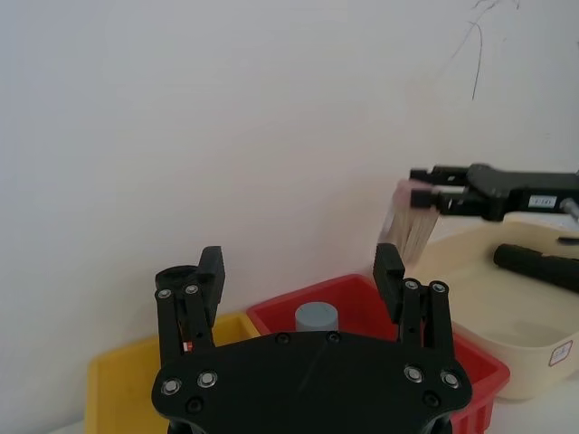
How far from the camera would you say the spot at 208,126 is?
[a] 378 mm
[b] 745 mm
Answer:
[a] 378 mm
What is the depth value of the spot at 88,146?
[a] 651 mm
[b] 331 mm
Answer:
[b] 331 mm
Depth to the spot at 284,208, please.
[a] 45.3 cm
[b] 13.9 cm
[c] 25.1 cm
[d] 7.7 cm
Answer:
[a] 45.3 cm
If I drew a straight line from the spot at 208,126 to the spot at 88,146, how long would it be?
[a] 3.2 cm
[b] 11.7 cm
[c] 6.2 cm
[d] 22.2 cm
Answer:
[b] 11.7 cm
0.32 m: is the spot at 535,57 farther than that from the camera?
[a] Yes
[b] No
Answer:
[a] Yes
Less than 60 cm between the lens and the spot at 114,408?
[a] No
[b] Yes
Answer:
[b] Yes
